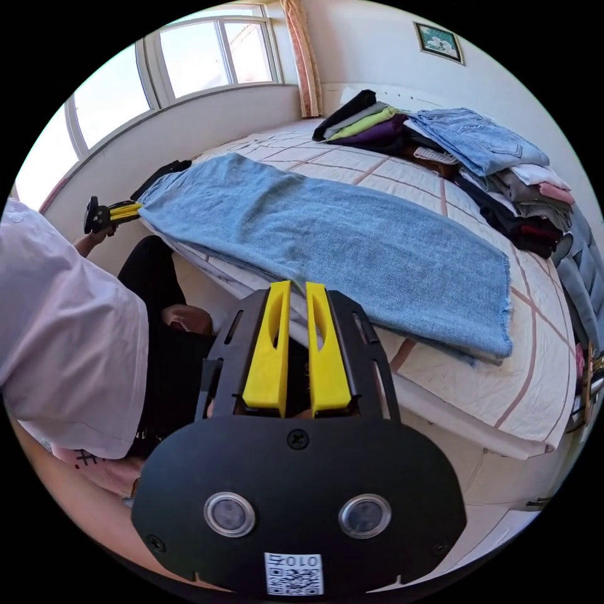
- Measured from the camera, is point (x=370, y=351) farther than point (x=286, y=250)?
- No.
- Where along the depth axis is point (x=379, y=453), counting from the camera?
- 4.0cm.
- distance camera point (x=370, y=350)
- 7.6cm.
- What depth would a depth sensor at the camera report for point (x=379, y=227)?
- 18.8cm.
